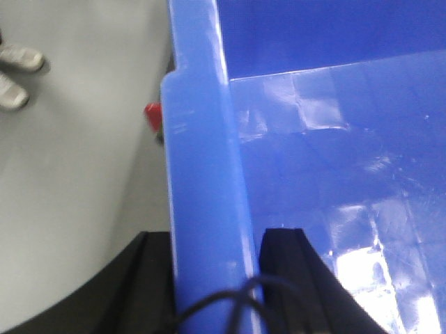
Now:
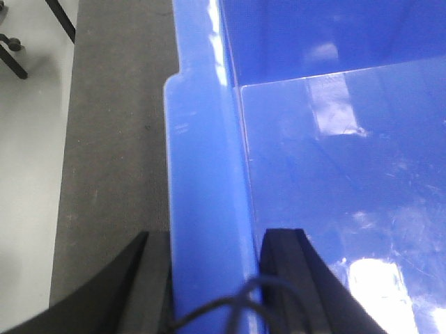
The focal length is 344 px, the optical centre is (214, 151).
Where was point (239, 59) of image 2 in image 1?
[229, 52]
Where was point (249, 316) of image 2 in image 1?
moved
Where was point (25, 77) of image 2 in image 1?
out of view
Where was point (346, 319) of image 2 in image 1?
on the gripper
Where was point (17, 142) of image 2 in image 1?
out of view
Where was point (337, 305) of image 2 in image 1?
on the gripper
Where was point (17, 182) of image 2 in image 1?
out of view
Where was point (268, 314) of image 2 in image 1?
on the gripper
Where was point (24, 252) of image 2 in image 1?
out of view
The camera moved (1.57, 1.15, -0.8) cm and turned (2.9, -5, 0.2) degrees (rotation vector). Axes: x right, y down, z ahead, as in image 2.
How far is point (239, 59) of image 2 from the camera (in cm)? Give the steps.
Same point in image 1: (229, 52)
Lens distortion: small
Without the rotation = (229, 52) rotated by (-2.9, 5, -0.2) degrees = (259, 70)
Parallax in x = 259 - 239 = 20 px
Pixels from centre = 259 - 214 = 45 px
Depth = (focal length · move right - pixels from centre · move ahead) / parallax = (344 · 1.57 - 45 · (-0.8)) / 20 = (540.08 - (-36)) / 20 = 576.08 / 20 = 28.8 cm
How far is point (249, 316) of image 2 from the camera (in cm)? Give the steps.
Same point in image 1: it moved, so can't triangulate
Estimated depth ≈ 8.4 cm
